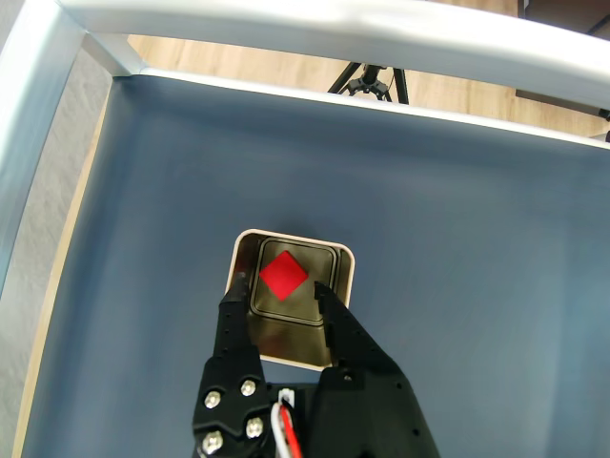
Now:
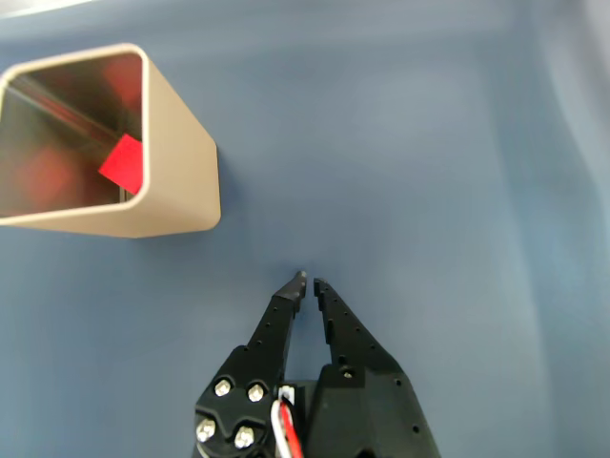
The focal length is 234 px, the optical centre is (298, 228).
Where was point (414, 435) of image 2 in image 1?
on the gripper
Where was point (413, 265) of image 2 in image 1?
[488, 381]
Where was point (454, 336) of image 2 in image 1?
[499, 441]
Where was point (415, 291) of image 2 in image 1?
[482, 401]
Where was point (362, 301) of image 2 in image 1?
[437, 394]
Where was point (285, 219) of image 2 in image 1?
[392, 311]
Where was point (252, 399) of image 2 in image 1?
on the gripper
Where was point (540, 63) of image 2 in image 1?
out of view
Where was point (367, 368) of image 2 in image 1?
on the gripper
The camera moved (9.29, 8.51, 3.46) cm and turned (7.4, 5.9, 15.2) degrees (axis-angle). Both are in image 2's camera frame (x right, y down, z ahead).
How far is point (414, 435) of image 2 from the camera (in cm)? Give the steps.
Match in image 1: it moves with the camera, so can't triangulate
Estimated depth ~ 6.3 cm
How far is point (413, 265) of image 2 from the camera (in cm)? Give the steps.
Match in image 1: (488, 381)
Lens distortion: small
Corrected for the turn = (488, 381) rotated by (-7.4, -5.9, -15.2) degrees = (500, 358)
Shift in y = 358 - 265 = 93 px
Pixels from centre = 358 - 228 = 130 px
Depth = (focal length * move down - pixels from centre * move ahead) / shift = (234 * 8.51 - 130 * 3.46) / 93 = (1991.34 - 449.8) / 93 = 1541.54 / 93 = 16.6 cm
